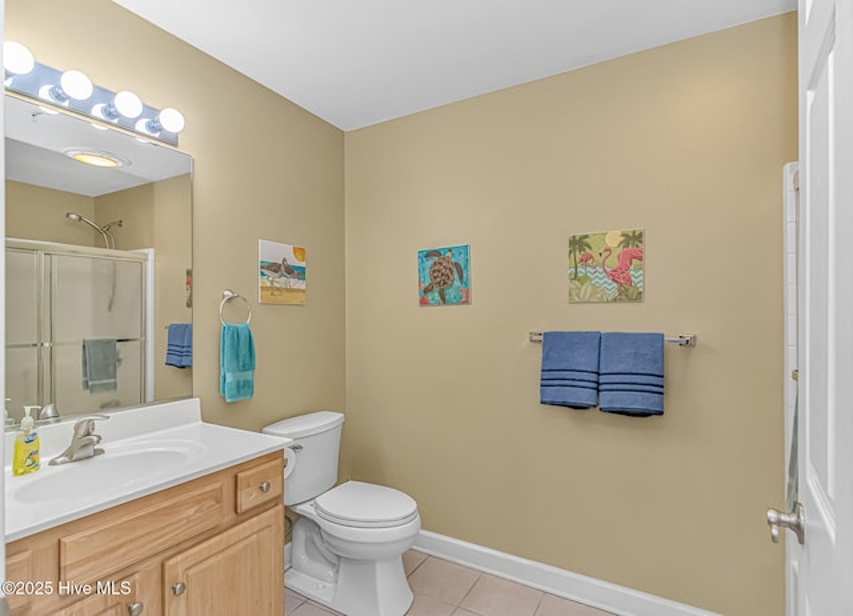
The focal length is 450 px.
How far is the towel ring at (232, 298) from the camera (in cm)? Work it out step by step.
Opposite edges: (224, 289), (224, 324)
Real size ≈ 15.8 cm
Apparent size = 324 − 289 = 35 px
Depth = focal length × real size / apparent size = 450 × 15.8 / 35 = 203.1 cm
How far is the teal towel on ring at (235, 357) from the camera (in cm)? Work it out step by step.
Opposite edges: (238, 324), (237, 402)
Real size ≈ 35.0 cm
Apparent size = √((238 − 237)² + (402 − 324)²) = 78 px
Depth = focal length × real size / apparent size = 450 × 35.0 / 78 = 201.9 cm
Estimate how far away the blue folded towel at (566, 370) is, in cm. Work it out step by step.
Opposite edges: (570, 330), (570, 408)
Real size ≈ 34.8 cm
Apparent size = 408 − 330 = 78 px
Depth = focal length × real size / apparent size = 450 × 34.8 / 78 = 200.8 cm
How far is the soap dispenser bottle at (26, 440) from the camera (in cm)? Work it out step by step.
Opposite edges: (26, 406), (26, 475)
Real size ≈ 20.6 cm
Apparent size = 475 − 406 = 69 px
Depth = focal length × real size / apparent size = 450 × 20.6 / 69 = 134.3 cm
